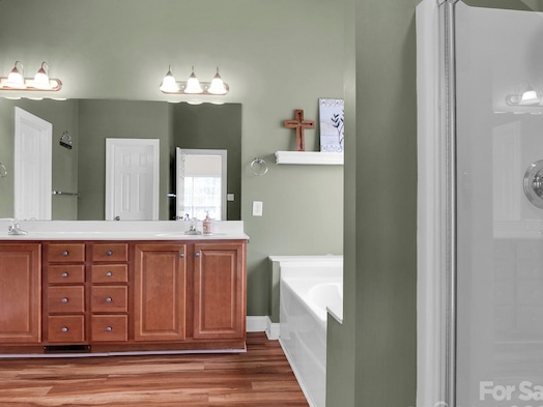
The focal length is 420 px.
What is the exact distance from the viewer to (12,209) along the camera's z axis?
3291 millimetres

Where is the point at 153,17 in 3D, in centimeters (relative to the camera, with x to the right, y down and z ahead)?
(-97, -154, 344)

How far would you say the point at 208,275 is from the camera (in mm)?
3019

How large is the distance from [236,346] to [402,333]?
184cm

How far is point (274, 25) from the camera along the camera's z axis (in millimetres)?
3553

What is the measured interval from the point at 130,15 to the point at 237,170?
1.56 m

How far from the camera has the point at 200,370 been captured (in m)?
2.75

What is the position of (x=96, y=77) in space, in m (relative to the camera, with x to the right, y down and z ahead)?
(-1.43, -1.04, 3.41)

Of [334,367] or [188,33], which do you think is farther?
[188,33]

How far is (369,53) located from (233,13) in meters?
2.41

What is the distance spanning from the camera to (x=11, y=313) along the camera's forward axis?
2.85 meters

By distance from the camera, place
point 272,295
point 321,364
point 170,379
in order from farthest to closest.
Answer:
1. point 272,295
2. point 170,379
3. point 321,364

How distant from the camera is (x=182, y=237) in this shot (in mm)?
2978

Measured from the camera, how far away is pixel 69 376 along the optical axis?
2.61 m

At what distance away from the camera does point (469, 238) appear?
1398 millimetres

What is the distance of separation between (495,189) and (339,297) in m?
1.97

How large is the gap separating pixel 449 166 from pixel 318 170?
2.21 meters

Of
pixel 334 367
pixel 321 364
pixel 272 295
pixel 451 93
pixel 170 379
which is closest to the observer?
pixel 451 93

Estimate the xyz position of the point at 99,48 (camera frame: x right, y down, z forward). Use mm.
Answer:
(-1406, -1274, 3400)

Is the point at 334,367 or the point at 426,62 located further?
the point at 334,367

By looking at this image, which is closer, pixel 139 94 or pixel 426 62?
pixel 426 62

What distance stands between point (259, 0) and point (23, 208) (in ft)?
8.46

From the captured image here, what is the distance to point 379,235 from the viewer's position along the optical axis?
1.47 meters
